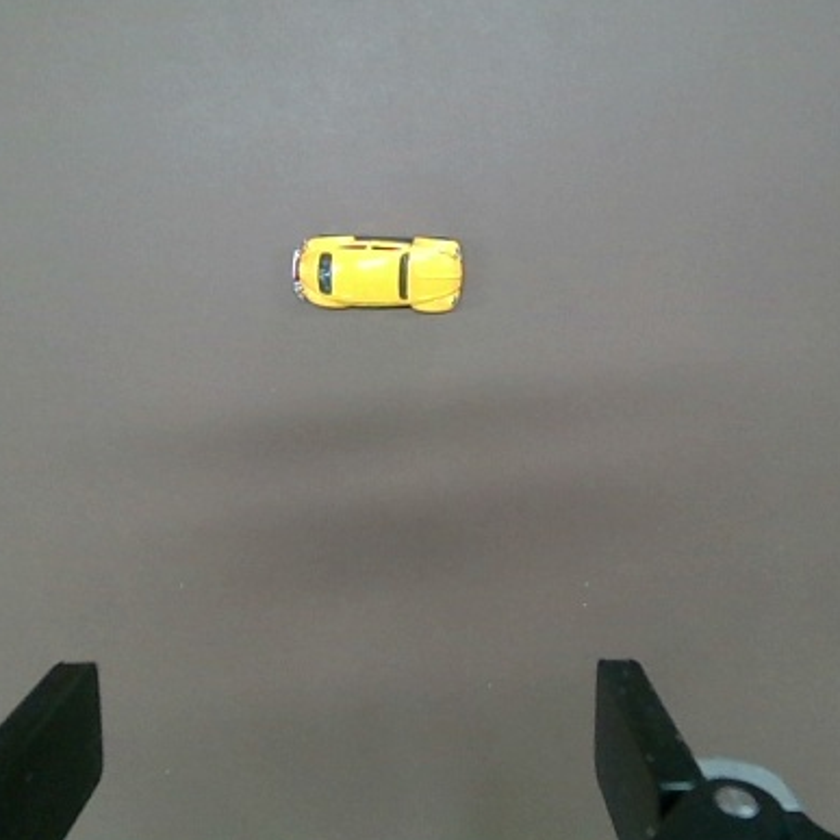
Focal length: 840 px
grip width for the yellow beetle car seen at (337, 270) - 45 millimetres
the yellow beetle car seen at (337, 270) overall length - 108 millimetres
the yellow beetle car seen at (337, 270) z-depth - 533 millimetres
